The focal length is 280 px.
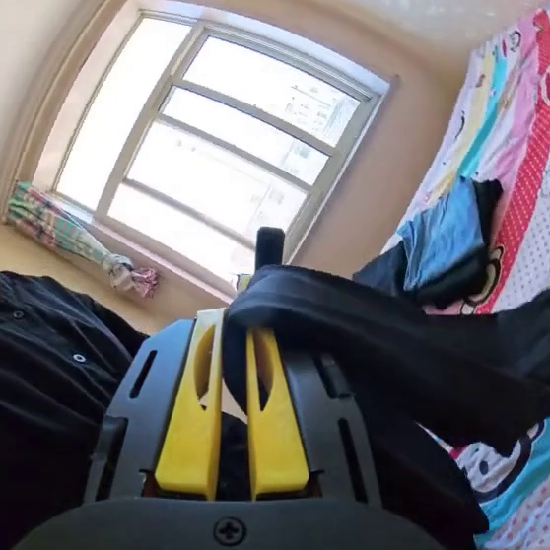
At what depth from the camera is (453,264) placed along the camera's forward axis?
664mm

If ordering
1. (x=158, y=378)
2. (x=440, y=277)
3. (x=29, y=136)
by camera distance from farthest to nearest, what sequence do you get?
(x=29, y=136), (x=440, y=277), (x=158, y=378)

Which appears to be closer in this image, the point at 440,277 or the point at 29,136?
the point at 440,277

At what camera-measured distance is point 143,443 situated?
0.06 m

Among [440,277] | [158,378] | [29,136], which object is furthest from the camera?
[29,136]

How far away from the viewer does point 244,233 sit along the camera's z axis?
75.38 inches

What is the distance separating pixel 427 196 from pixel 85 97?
96.65 inches

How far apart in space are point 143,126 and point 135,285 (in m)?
1.19

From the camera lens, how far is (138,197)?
6.101 ft

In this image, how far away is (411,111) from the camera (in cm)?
153.4

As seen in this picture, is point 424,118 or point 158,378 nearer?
point 158,378

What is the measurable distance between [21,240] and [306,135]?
7.469 feet

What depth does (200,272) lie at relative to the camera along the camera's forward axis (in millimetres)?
1906

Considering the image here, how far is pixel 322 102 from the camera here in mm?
1784

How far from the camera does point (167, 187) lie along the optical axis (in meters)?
1.86

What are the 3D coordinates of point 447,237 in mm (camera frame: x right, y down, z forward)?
(510, -125, 740)

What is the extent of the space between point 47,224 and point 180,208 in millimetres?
999

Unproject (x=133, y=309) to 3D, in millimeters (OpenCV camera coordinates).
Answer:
(-938, 207, 1658)

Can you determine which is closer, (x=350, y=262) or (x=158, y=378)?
(x=158, y=378)

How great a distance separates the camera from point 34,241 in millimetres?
1632

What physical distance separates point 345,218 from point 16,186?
248.4 cm

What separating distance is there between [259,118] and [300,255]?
3.248ft

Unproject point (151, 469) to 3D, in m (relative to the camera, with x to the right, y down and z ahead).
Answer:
(-0.029, 0.046, 0.050)
